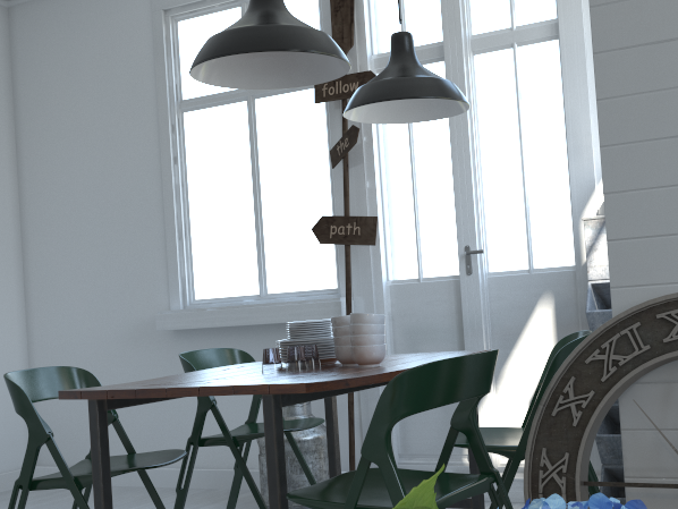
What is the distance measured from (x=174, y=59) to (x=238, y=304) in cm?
179

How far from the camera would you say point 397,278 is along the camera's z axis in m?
6.23

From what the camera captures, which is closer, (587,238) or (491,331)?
(587,238)

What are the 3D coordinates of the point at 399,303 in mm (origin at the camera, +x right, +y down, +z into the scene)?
(376, 301, 6196)

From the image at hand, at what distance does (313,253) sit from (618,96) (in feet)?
12.0

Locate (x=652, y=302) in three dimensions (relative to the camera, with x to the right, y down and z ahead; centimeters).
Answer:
(94, 14, 296)

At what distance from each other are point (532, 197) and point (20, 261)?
13.5ft

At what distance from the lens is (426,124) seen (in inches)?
241

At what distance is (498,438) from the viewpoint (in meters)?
4.14

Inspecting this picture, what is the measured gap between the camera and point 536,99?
227 inches

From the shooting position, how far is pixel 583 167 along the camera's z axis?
552 centimetres

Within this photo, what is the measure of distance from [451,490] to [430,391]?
17.6 inches

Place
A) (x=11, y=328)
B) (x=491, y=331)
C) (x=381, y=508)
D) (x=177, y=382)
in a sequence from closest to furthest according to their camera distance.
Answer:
(x=381, y=508), (x=177, y=382), (x=491, y=331), (x=11, y=328)

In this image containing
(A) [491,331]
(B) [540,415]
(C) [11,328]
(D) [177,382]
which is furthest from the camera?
(C) [11,328]

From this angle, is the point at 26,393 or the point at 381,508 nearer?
the point at 381,508

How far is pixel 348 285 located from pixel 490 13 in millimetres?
1823

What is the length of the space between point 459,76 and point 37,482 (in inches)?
130

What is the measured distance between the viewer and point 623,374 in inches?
117

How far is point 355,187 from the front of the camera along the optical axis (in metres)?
6.30

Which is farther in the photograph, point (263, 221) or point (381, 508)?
point (263, 221)

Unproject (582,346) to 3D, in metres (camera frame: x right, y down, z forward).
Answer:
(0.75, 0.28, 3.06)

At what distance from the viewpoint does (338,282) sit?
21.0 ft

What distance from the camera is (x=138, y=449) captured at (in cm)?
724
